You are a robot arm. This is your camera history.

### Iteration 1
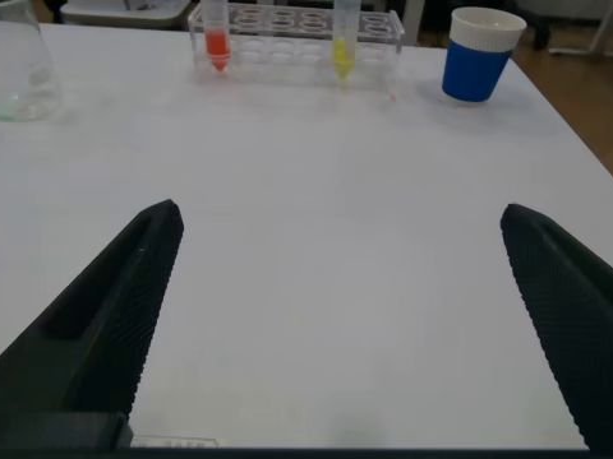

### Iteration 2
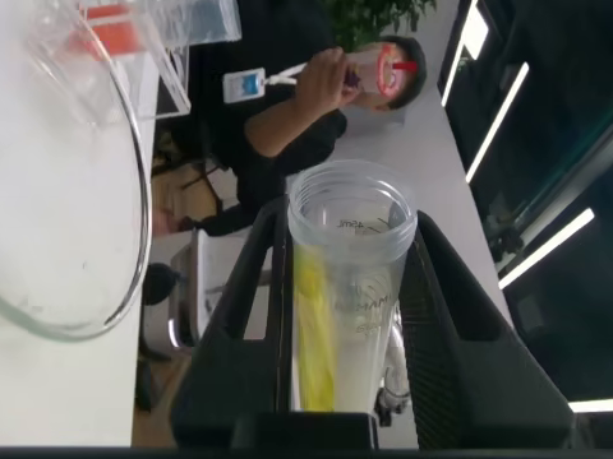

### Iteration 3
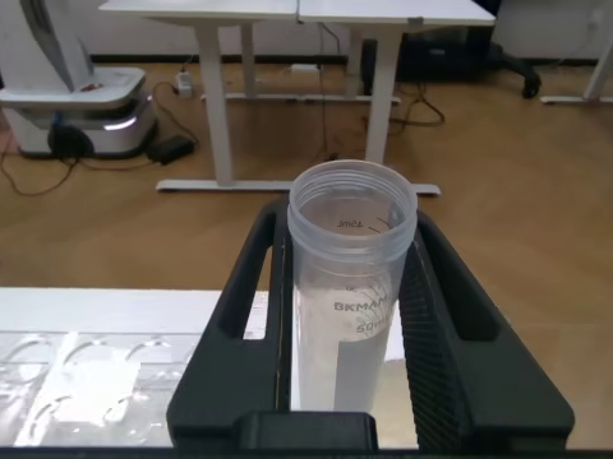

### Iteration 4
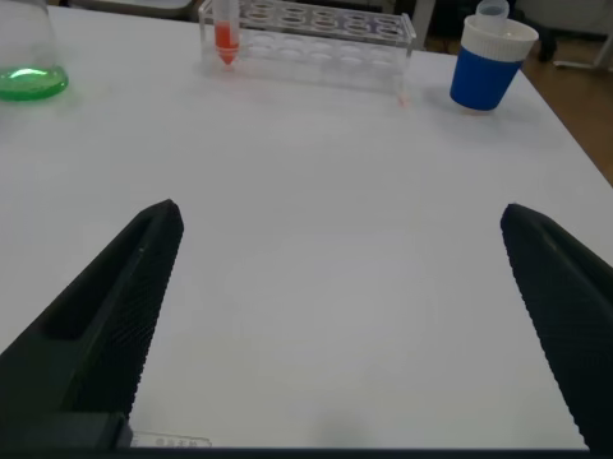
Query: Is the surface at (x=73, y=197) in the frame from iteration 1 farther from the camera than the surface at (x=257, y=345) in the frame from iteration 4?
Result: yes
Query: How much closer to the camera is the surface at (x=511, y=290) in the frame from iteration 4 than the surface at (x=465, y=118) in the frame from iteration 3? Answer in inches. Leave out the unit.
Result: 79.1
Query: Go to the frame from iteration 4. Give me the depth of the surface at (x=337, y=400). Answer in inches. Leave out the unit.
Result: 9.1
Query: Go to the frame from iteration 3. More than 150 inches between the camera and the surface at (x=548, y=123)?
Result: no
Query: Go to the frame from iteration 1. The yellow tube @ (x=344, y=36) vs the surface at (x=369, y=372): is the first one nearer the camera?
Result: no
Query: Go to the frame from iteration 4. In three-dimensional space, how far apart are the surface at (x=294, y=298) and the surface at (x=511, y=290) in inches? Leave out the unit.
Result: 6.3
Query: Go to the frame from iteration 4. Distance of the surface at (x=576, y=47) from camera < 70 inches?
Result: no
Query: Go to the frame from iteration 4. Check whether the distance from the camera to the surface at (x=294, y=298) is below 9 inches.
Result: no
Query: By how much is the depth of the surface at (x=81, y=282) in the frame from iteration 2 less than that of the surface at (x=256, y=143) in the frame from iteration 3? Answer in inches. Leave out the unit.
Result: 70.9
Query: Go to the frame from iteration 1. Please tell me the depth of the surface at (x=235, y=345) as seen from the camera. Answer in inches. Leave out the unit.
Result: 10.0
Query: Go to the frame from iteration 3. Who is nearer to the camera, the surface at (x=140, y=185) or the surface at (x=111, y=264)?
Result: surface at (x=111, y=264)
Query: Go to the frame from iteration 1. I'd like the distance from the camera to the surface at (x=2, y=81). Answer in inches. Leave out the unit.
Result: 15.4
